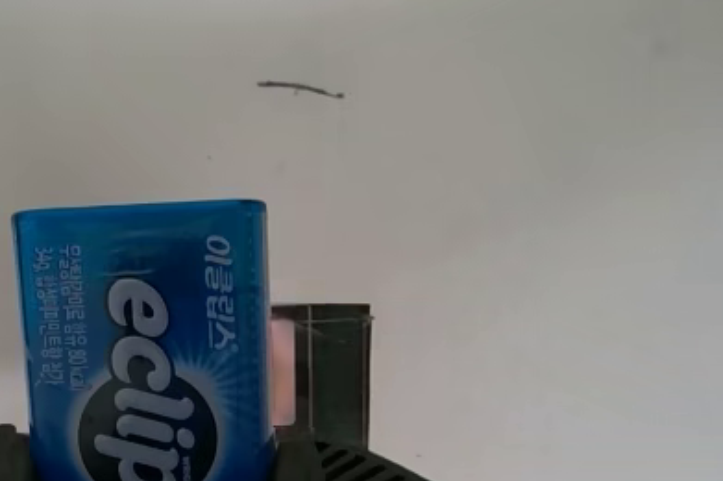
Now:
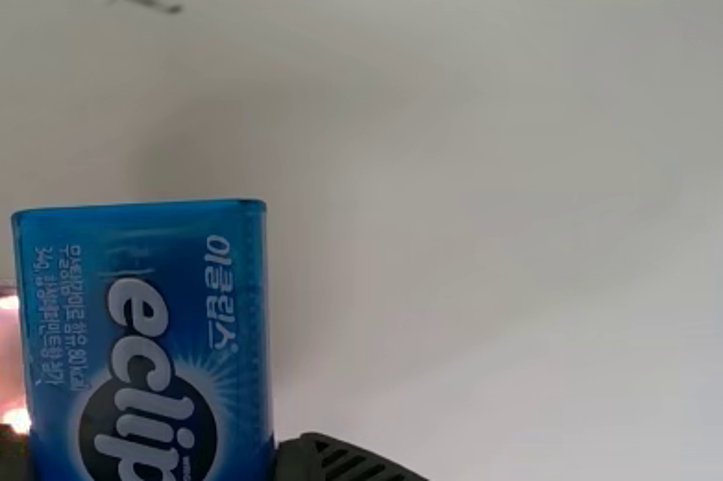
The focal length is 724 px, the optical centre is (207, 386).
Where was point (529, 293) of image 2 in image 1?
[607, 293]
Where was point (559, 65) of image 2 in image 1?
[615, 122]
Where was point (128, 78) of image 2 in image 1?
[298, 154]
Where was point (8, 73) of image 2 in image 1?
[213, 156]
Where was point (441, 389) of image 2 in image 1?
[543, 373]
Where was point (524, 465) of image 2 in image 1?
[614, 431]
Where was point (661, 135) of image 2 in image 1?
[699, 167]
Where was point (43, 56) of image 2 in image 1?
[238, 142]
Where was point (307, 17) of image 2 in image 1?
[426, 102]
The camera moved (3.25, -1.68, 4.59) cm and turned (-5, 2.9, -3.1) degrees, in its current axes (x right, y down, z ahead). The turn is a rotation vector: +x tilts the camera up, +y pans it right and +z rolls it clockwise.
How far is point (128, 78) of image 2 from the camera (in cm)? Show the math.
Match in image 1: (298, 154)
Lens distortion: small
Corrected for the turn = (298, 154) rotated by (5, -2.9, 3.1) degrees = (278, 88)
Disparity in x = 278 − 128 = 150 px
Pixels from centre = 278 − 207 = 71 px
Depth = (focal length × move right − pixels from centre × move ahead) ÷ disparity = (724 × 3.25 − 71 × 4.59) ÷ 150 = (2353 − 325.89) ÷ 150 = 2027.11 ÷ 150 = 13.5 cm
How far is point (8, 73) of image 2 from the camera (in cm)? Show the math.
Match in image 1: (213, 156)
Lens distortion: small
Corrected for the turn = (213, 156) rotated by (5, -2.9, 3.1) degrees = (191, 84)
Disparity in x = 191 − 8 = 183 px
Pixels from centre = 191 − 207 = -16 px
Depth = (focal length × move right − pixels from centre × move ahead) ÷ disparity = (724 × 3.25 − (-16) × 4.59) ÷ 183 = (2353 − (-73.44)) ÷ 183 = 2426.44 ÷ 183 = 13.3 cm
